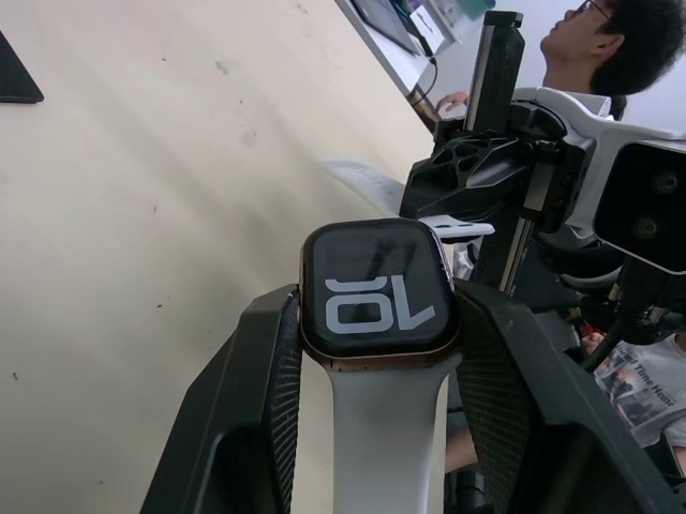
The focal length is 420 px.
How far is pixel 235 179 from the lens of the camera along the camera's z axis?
23.0cm

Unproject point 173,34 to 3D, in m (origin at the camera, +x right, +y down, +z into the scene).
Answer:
(-0.101, -0.134, 0.251)

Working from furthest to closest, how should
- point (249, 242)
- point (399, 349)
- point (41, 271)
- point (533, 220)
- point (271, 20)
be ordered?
point (271, 20)
point (249, 242)
point (533, 220)
point (41, 271)
point (399, 349)

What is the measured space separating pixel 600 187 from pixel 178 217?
17.3cm

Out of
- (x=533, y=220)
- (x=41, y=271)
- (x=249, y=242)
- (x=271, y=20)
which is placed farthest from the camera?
(x=271, y=20)

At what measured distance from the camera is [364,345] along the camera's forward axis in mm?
85

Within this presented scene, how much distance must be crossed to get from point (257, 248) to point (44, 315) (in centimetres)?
10.3

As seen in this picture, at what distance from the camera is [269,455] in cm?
6.1

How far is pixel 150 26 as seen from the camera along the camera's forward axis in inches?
9.36

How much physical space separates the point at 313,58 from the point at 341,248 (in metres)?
0.373

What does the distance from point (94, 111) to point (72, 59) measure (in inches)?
1.10

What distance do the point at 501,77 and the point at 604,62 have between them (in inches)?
35.61

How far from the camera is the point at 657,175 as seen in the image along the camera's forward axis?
0.461ft

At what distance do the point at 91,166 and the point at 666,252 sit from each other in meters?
0.214

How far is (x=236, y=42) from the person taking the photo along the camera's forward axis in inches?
12.02

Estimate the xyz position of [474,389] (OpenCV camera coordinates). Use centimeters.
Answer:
(2.6, 2.6, 8.2)

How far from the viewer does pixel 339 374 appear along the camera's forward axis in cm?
8.8

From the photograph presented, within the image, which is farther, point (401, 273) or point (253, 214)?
point (253, 214)

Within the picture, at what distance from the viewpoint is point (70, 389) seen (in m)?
0.123

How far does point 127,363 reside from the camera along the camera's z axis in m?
0.140

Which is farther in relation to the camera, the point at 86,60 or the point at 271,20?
the point at 271,20

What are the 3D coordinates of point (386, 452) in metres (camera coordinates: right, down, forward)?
(0.010, 0.043, 0.093)

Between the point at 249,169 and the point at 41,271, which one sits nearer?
the point at 41,271
